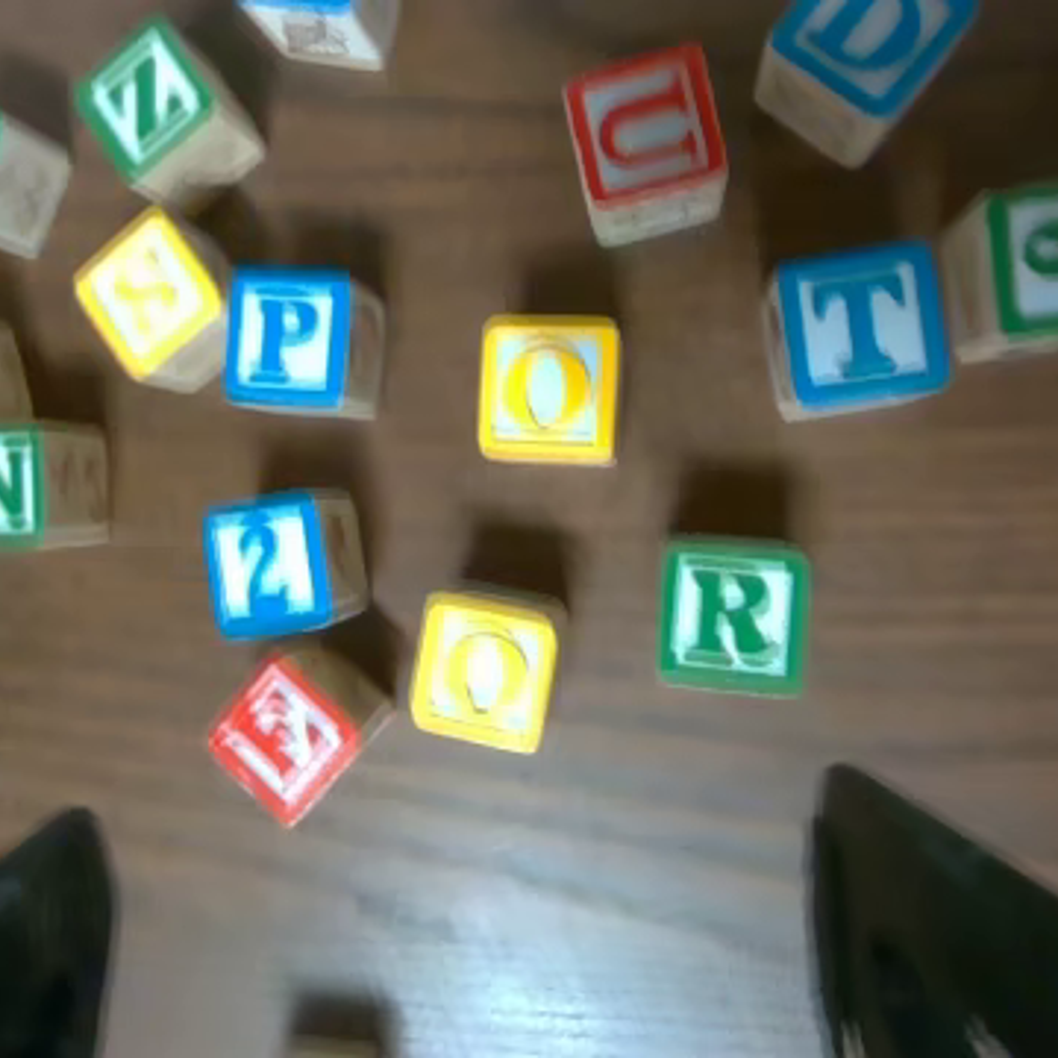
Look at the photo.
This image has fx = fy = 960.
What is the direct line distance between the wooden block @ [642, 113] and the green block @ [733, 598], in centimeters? It comes to 10.6 centimeters.
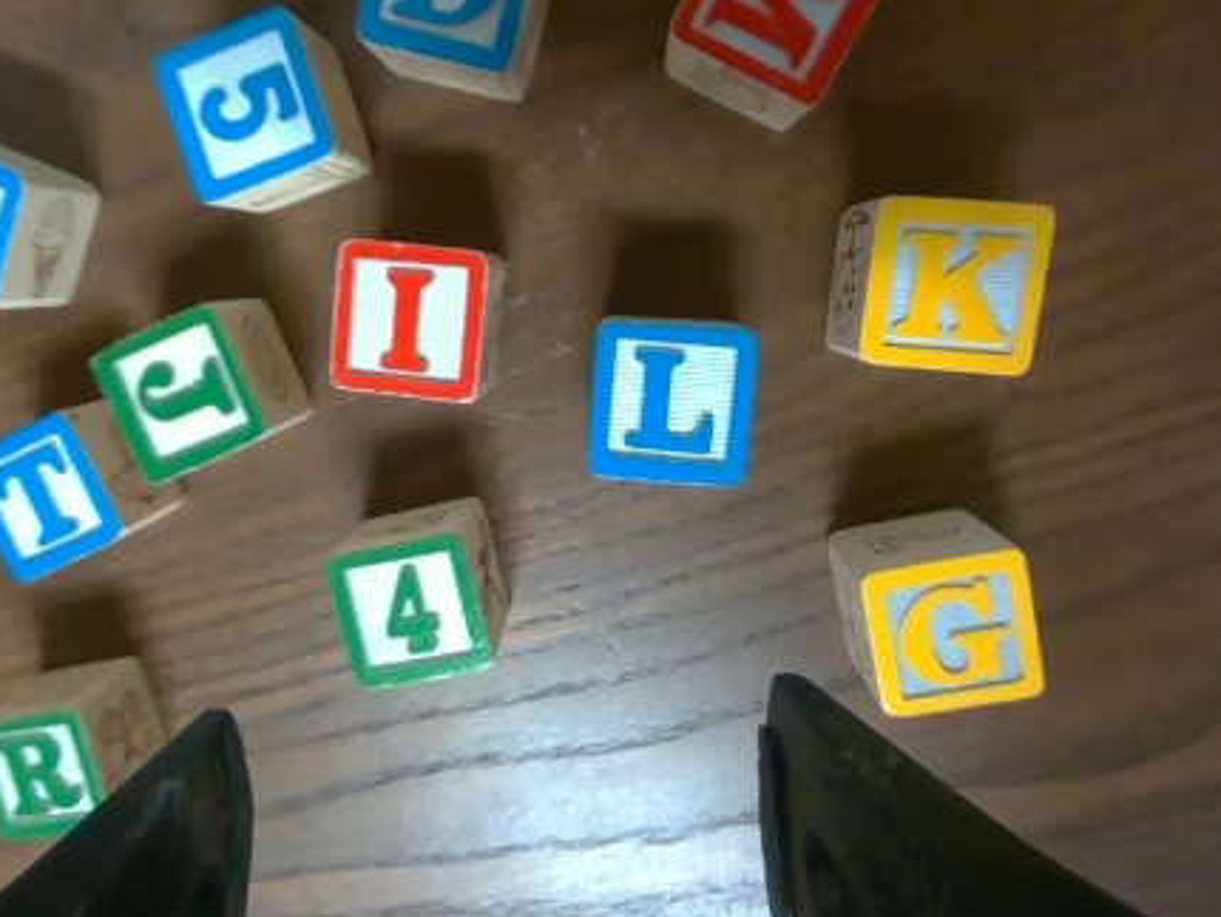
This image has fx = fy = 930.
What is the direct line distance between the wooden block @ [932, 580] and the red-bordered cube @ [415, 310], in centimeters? It comes to 11.1 centimeters.
